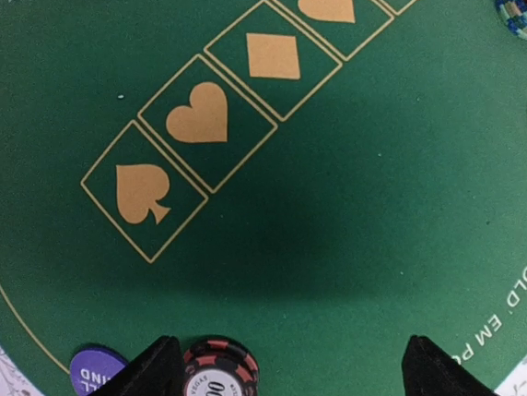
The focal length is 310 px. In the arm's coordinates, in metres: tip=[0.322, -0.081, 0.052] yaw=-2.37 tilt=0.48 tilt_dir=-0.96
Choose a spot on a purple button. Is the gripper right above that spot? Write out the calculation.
Purple button: pixel (95, 366)
Spot straight below the gripper: (285, 310)
Offset right in the picture ~ -0.101 m
Offset up in the picture ~ -0.037 m
Picture right, in the arm's axes = (cos(yaw), sin(yaw)) = (cos(-2.37), sin(-2.37)) = (-0.717, -0.697)
Picture up, in the arm's axes = (-sin(yaw), cos(yaw)) = (0.697, -0.717)
Move = offset right * picture right + offset up * picture up = -0.101 * (-0.717, -0.697) + (-0.037) * (0.697, -0.717) = (0.047, 0.097) m
New position = tip + move = (0.322, -0.081) + (0.047, 0.097) = (0.369, 0.016) m
Length of the move = sqrt(0.047**2 + 0.097**2) = 0.108 m
Lined up (within 0.02 m)? 0.108 >= 0.02, so no
